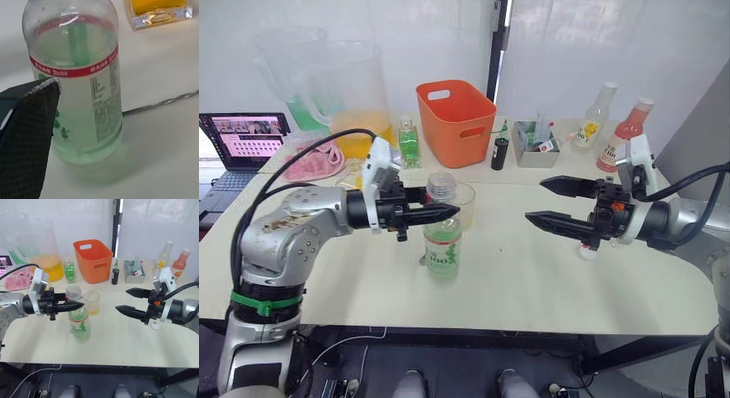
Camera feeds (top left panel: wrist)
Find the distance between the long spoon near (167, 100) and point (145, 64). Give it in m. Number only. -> 0.065
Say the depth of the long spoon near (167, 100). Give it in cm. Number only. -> 36.7
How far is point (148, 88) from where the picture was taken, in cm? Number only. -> 38.4
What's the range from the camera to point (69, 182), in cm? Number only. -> 31.7
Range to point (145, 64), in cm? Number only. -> 41.2
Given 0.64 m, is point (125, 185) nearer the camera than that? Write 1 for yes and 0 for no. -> 1
